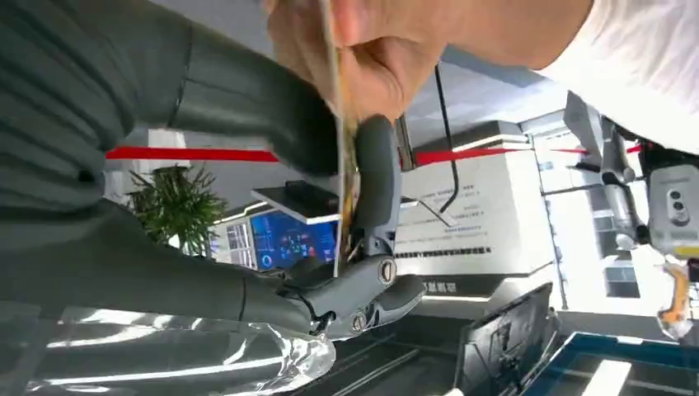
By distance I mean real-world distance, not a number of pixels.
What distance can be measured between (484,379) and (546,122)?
153.09 inches

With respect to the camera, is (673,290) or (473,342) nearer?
(673,290)

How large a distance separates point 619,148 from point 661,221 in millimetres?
371

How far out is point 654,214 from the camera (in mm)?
1386

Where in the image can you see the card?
(342, 164)

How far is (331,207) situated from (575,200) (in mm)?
4756

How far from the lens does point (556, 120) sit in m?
4.947

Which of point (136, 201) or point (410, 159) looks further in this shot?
point (136, 201)

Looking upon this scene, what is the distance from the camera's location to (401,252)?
5.534 metres

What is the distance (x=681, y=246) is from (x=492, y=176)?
345.4cm

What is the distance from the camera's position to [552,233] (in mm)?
4859

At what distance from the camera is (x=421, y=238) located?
210.17 inches

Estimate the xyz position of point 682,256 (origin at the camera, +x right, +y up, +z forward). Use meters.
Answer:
(1.253, -0.210, 1.333)

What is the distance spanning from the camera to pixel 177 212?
218.3cm

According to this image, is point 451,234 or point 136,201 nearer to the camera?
point 136,201

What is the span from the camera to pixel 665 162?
1.401 meters

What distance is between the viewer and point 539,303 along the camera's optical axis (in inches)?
116.62

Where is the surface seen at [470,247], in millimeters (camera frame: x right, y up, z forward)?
(1646, -638, 4880)
